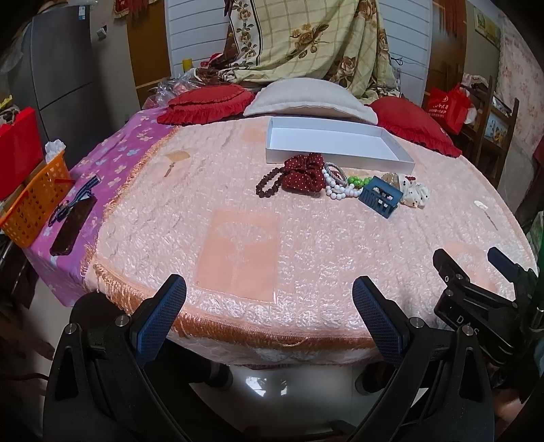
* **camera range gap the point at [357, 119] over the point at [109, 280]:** 14 in
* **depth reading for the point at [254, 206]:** 13 in
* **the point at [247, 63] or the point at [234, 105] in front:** The point at [234, 105]
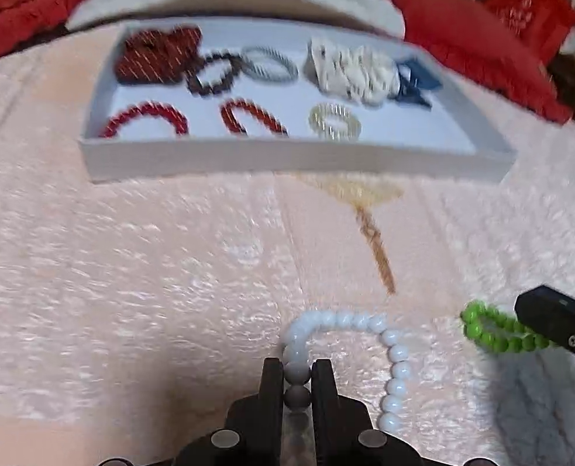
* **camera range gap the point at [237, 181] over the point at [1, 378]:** 4 in
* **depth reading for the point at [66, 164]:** 8 in
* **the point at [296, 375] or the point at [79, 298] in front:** The point at [296, 375]
